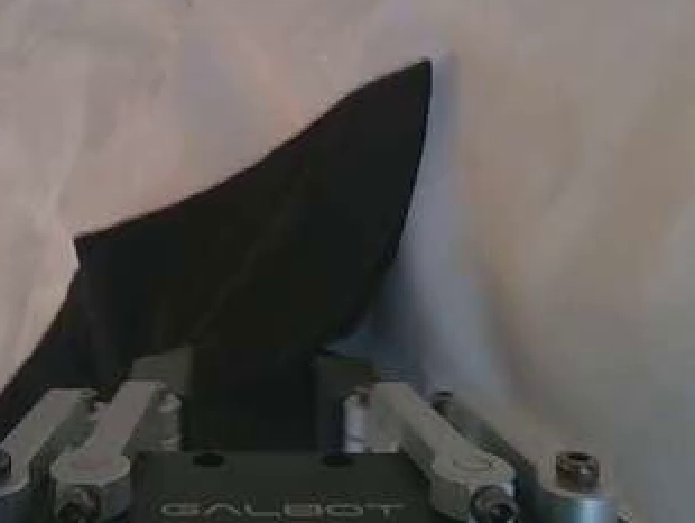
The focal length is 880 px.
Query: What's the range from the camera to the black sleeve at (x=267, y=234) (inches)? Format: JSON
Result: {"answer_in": 10.9}
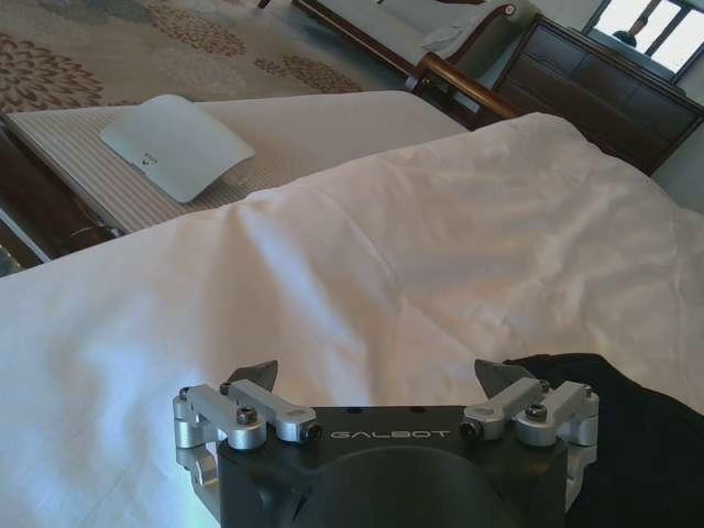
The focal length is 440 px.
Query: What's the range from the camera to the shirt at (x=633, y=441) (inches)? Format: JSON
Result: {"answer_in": 13.2}
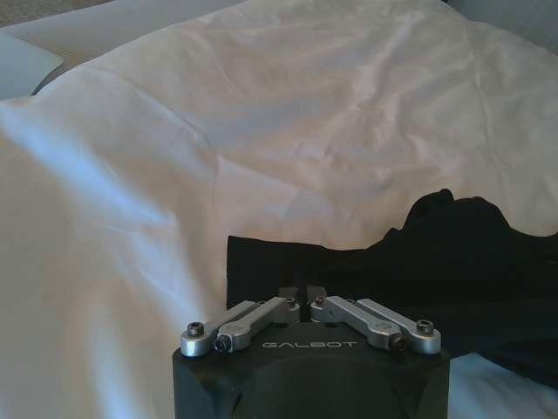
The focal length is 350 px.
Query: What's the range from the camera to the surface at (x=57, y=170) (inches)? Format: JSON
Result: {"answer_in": 9.1}
